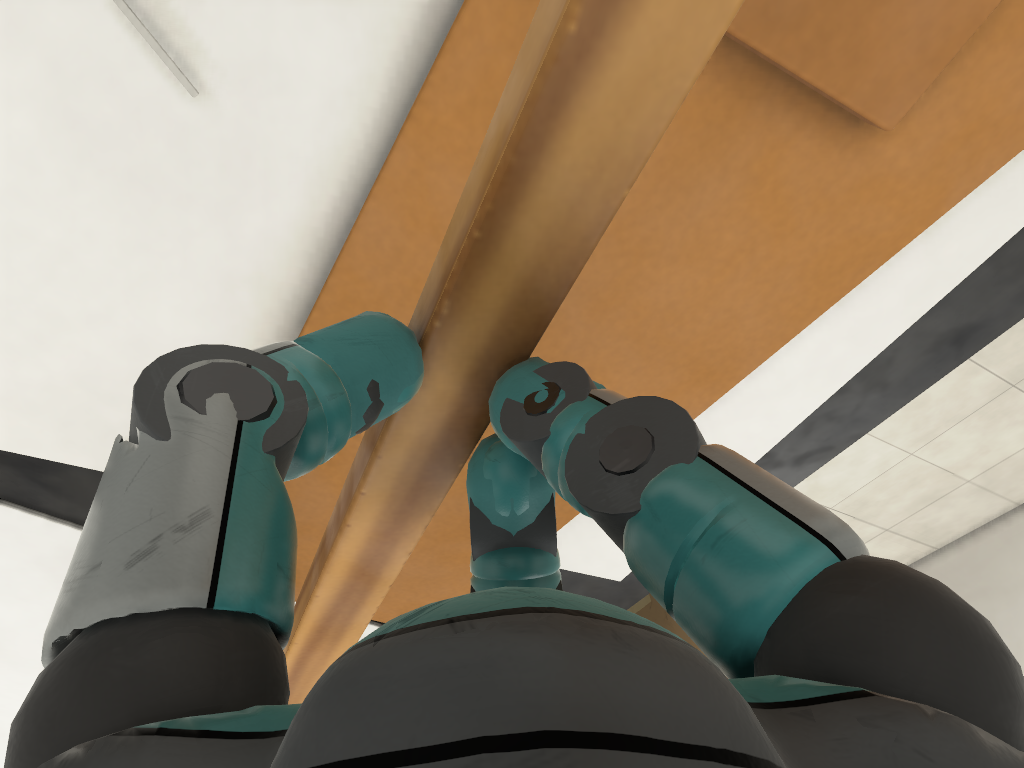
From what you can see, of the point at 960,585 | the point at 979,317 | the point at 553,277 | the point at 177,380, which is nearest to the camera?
the point at 177,380

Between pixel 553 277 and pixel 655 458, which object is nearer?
pixel 655 458

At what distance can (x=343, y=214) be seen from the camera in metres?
0.231

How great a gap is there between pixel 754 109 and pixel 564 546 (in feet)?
1.081

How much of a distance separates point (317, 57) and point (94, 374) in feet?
0.715

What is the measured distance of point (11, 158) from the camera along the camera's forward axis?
210 millimetres

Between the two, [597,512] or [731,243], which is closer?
[597,512]

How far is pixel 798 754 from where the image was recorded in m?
0.041

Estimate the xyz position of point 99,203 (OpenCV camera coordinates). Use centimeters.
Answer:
(-18.1, -7.9, 22.3)

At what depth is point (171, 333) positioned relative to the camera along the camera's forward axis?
26.8 cm

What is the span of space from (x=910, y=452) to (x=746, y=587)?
1881 millimetres

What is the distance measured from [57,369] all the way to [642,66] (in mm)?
339

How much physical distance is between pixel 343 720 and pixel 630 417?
65mm

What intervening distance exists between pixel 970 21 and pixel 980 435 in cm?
181.5

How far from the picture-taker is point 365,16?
0.184 m

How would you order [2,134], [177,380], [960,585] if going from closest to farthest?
[177,380], [2,134], [960,585]

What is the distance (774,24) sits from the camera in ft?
0.547

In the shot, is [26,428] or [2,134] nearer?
[2,134]

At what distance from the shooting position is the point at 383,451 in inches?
5.13

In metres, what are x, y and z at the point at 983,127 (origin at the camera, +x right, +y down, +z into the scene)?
(0.191, -0.104, 0.206)

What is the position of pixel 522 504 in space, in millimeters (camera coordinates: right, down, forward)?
(2, 29, 121)

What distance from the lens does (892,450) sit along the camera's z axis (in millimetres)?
1512

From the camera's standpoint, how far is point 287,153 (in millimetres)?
213
